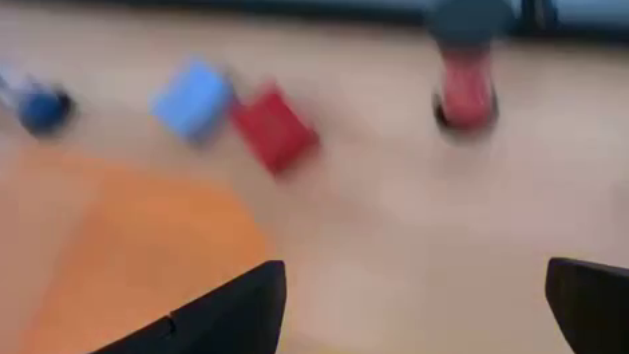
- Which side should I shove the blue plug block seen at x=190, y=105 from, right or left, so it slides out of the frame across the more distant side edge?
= left
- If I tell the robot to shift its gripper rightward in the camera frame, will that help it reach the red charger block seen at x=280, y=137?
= no
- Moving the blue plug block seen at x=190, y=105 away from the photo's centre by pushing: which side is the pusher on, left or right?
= right
